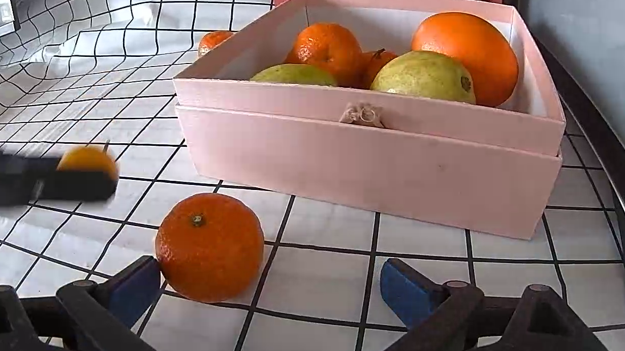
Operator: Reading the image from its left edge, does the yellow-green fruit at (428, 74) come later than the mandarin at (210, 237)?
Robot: yes
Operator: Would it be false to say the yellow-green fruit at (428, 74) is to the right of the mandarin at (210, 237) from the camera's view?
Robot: no
